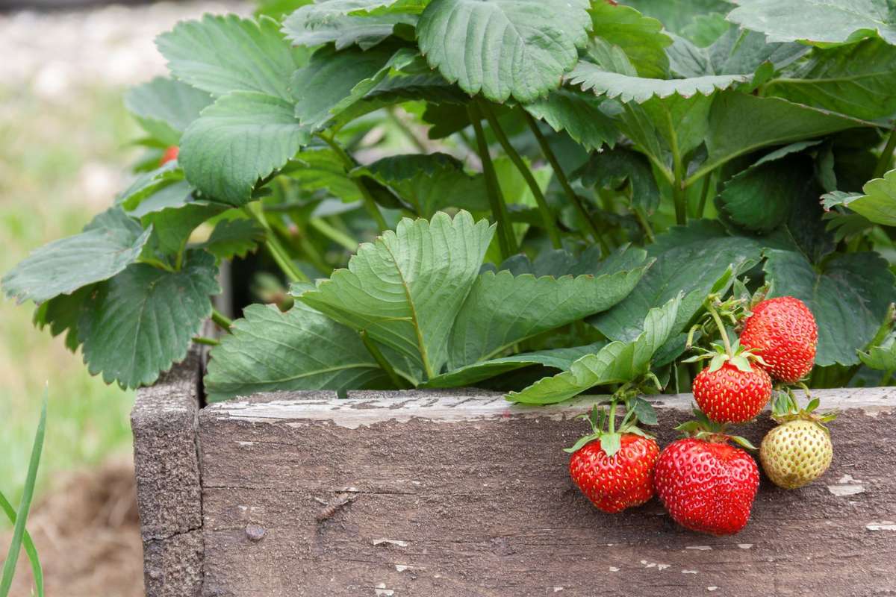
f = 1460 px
Query: How far is the ripe red strawberry at <707, 484> from the strawberry cluster at <708, 447>? Measure in meters.
Result: approx. 0.014 m
Query: Which is the closer of the two, the strawberry cluster at <708, 447> or the green stem at <493, 186>?
Result: the strawberry cluster
Query: What's the depth to point <840, 340>? Measure in meters.
Result: approx. 0.536 m
Query: Let me know the depth of the ripe red strawberry at <707, 484>. Measure in meters.
Result: approx. 0.479 m
Query: What distance separates the large strawberry leaf at <408, 286> from the camera? Measure in meters.
Result: approx. 0.508 m
Query: Does the gap between the lens and the light green leaf at <530, 307> exceed 1 m? (Y/N)
Result: N
Query: If I'm looking through this camera, how far away is point <372, 321>? Measure in meters.
Result: approx. 0.528 m
